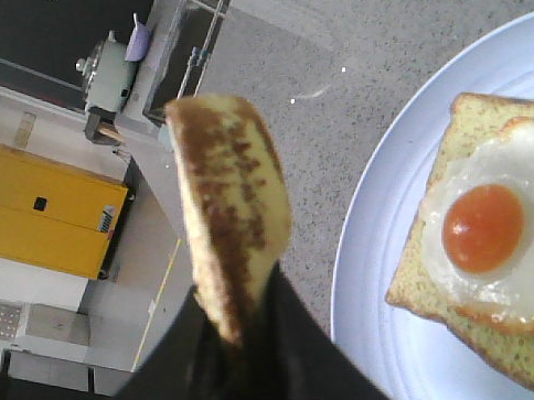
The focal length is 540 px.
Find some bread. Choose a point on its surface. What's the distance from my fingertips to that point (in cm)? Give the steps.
Where the fingertips would meet: pixel (245, 323), depth ≈ 11.7 cm
Bread: pixel (231, 179), depth ≈ 9.8 cm
Forward = object depth - fingertip depth = 9.8 - 11.7 = -1.9 cm
Right of the fingertips ≈ -0.3 cm
Down from the fingertips ≈ -3.1 cm
Total distance = sqrt(forward^2 + right^2 + down^2) = sqrt((-1.9)^2 + (-0.3)^2 + (-3.1)^2) = 3.6 cm
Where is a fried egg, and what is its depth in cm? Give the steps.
Pixel: (505, 212)
Opposite edges: (503, 128), (503, 331)
Span in the image = 331 - 128 = 203 px
True span ≈ 8.5 cm
Depth = focal length * true span / span in the image = 540 * 8.5 / 203 = 22.6 cm
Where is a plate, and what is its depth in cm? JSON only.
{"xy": [533, 57], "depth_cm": 24.9}
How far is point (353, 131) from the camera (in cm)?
40.4
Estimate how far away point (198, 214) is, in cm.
9.4
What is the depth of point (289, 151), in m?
0.493
